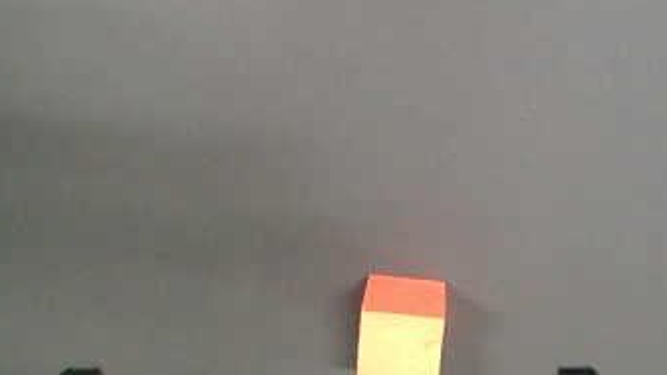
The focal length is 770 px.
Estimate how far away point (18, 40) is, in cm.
58.9
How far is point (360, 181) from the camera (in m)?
0.591
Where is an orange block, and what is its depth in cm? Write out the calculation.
Position in the image: (403, 308)
Edge pixels: (359, 330), (442, 338)
Size in pixels = sqrt((442 - 359)^2 + (338 - 330)^2) = 83 px
Physical size ≈ 6.0 cm
Distance = focal length * physical size / size in pixels = 770 * 6.0 / 83 = 55.7 cm
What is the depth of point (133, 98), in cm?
59.2
